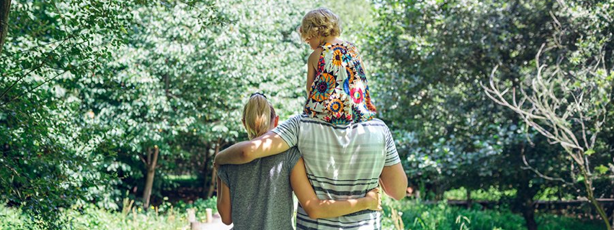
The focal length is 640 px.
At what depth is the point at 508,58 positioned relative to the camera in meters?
10.7

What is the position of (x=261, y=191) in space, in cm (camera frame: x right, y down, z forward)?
(-19, 31, 261)

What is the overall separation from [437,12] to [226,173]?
8.73 m

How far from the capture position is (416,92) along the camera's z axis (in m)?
12.0

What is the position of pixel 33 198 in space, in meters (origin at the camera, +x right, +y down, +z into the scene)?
(-1.74, 0.53, 4.00)

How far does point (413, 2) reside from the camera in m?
11.0

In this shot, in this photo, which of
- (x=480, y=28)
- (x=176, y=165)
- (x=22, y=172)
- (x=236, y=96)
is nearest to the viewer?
(x=22, y=172)

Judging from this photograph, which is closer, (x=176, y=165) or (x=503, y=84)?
(x=503, y=84)

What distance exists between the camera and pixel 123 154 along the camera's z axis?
1355 centimetres

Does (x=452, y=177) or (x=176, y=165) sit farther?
(x=176, y=165)

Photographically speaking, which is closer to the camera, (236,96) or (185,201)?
(236,96)

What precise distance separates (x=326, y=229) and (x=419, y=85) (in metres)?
9.37

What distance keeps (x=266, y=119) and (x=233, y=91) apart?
1050cm

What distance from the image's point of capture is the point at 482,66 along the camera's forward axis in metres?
10.9

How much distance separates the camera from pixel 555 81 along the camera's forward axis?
9.03 m

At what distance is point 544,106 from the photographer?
30.7ft

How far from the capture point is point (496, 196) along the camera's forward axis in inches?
526

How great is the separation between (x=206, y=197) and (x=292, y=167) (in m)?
15.7

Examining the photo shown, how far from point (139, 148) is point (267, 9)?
4.09m

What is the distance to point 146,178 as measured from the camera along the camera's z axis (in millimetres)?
15837

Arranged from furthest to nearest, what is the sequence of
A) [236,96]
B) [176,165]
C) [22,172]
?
[176,165] → [236,96] → [22,172]

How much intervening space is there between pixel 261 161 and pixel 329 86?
0.42 metres

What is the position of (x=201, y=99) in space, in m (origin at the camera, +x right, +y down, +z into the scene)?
(-2.20, -0.33, 13.26)
